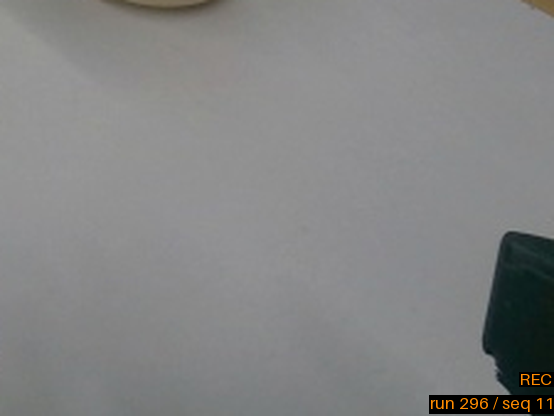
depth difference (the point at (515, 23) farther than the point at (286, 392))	216mm
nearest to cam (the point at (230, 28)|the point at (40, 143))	The point at (40, 143)
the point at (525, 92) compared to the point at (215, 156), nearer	The point at (215, 156)
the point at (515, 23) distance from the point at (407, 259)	238mm
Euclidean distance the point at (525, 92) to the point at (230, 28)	162mm
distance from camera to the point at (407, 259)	202mm
